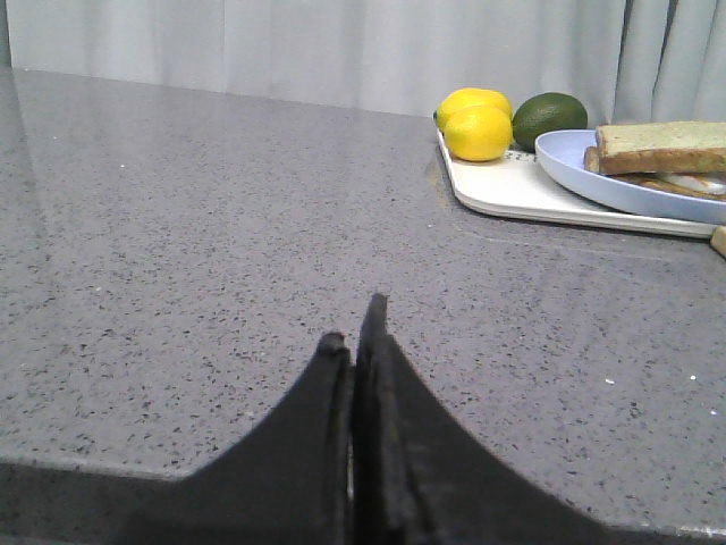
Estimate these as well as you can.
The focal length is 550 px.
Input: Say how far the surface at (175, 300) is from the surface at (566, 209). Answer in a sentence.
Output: The surface at (566, 209) lies at a distance from the surface at (175, 300) of about 329 millimetres.
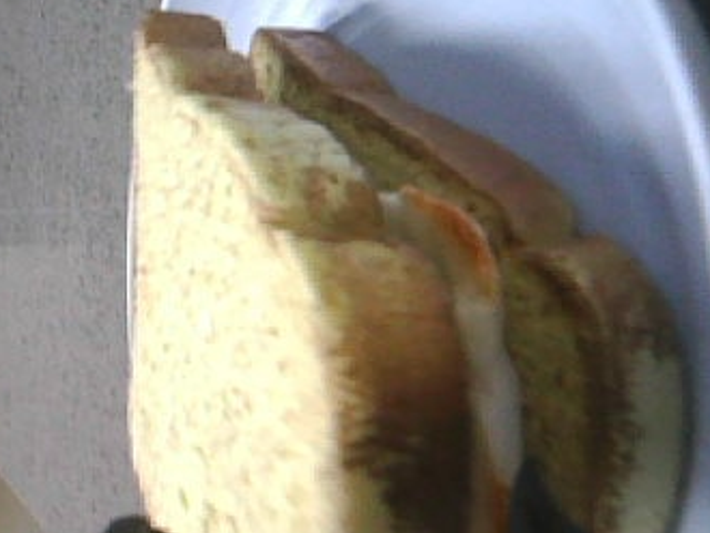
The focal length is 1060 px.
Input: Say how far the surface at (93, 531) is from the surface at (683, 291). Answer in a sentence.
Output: The surface at (683, 291) lies at a distance from the surface at (93, 531) of about 357 millimetres.
